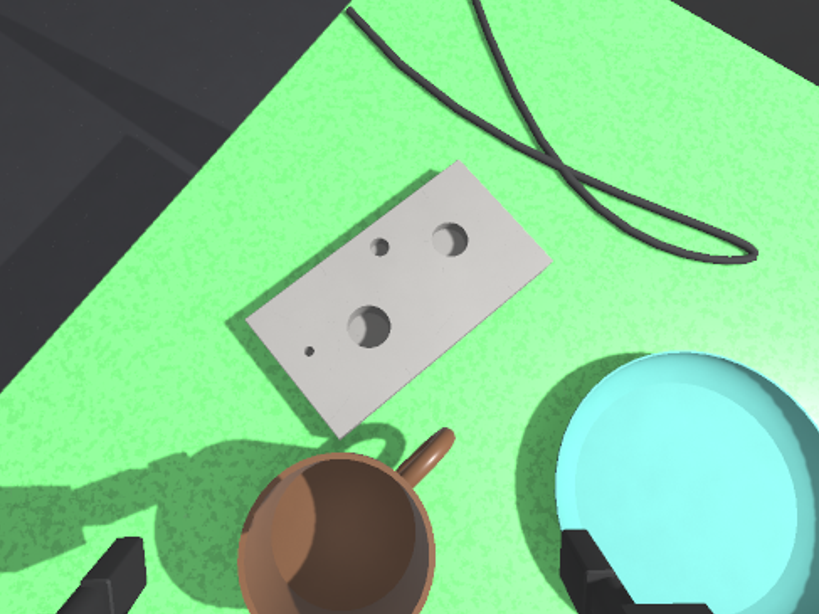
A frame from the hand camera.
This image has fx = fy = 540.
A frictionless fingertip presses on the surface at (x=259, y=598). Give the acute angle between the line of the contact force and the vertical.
89 degrees

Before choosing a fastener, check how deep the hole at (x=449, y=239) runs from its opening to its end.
0.4 inches

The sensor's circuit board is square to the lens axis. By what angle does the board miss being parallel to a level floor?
16 degrees

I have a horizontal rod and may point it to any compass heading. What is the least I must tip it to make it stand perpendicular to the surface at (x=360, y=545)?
90 degrees

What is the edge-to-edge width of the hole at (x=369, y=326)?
1.0 inches

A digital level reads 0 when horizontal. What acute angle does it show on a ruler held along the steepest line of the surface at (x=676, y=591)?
0 degrees

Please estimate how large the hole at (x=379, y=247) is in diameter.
0.5 inches

